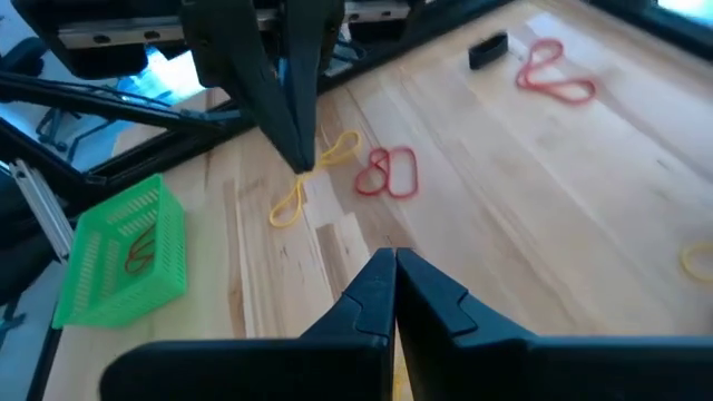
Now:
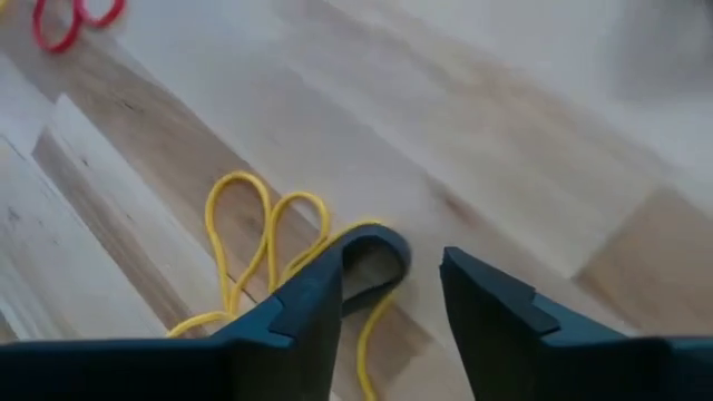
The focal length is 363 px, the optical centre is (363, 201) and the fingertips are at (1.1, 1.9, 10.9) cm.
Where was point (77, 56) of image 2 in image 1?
[372, 202]
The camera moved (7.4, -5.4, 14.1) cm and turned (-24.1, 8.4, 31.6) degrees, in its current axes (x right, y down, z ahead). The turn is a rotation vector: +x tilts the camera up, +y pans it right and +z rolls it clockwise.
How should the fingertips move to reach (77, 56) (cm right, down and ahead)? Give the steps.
In image 1: (372, 202)
Lens distortion: small
Without the rotation = (372, 202) rotated by (24.1, -8.4, -31.6) degrees = (273, 57)
Disparity in x = 273 − 77 = 196 px
Pixels from centre = 273 − 363 = -90 px
Depth = (focal length × move right − pixels from centre × move ahead) / disparity = (363 × 7.4 − (-90) × 14.1) / 196 = (2686.2 − (-1269)) / 196 = 3955.2 / 196 = 20.2 cm
Right of the camera ≈ -16.2 cm
Down from the camera ≈ -8.2 cm
Offset = (right, down, depth) − fingertips = (-16.2, -8.2, 20.2) − (1.1, 1.9, 10.9) = (-17.3, -10.1, 9.3) cm
Between the fingers? no
